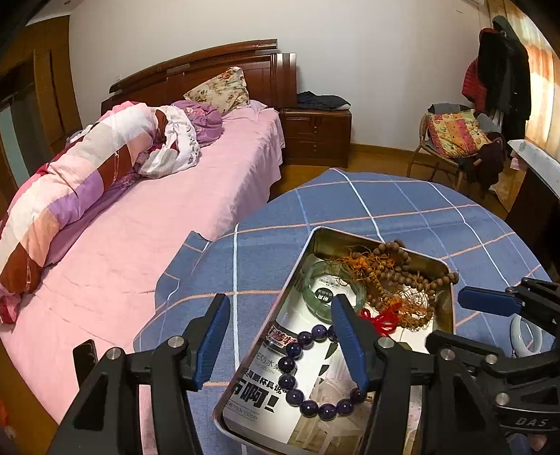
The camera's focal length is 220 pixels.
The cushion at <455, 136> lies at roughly 1.01 meters from the camera.
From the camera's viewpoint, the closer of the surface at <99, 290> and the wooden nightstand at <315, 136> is the surface at <99, 290>.
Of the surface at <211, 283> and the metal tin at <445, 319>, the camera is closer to the metal tin at <445, 319>.
